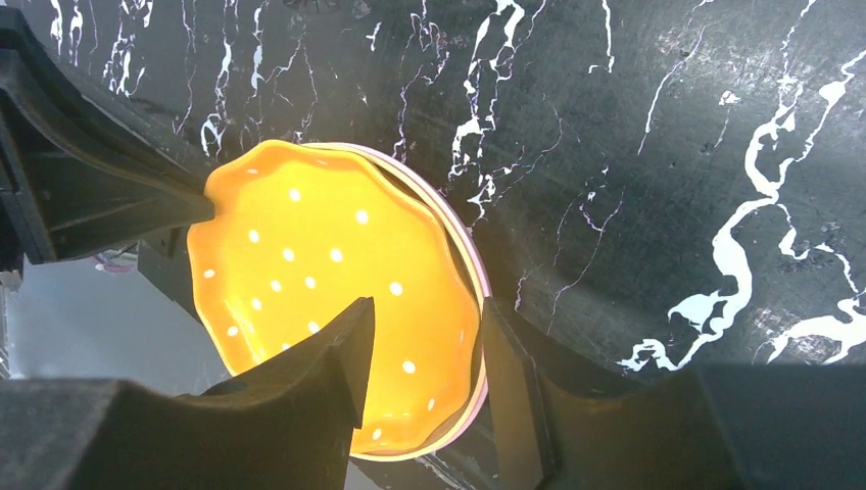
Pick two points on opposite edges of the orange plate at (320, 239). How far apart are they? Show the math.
Real size ~ 18.3 cm
Edges: (216, 212), (470, 380)
Size in the image = sqrt((470 - 216)**2 + (380 - 212)**2) = 305 px
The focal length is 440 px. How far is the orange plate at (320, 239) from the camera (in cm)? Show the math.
Depth = focal length * real size / size in the image = 440 * 18.3 / 305 = 26.4 cm
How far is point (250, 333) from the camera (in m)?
0.303
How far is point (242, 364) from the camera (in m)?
0.297
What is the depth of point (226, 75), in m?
0.325
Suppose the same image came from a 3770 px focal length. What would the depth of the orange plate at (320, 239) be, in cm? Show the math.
Depth = focal length * real size / size in the image = 3770 * 18.3 / 305 = 226.2 cm
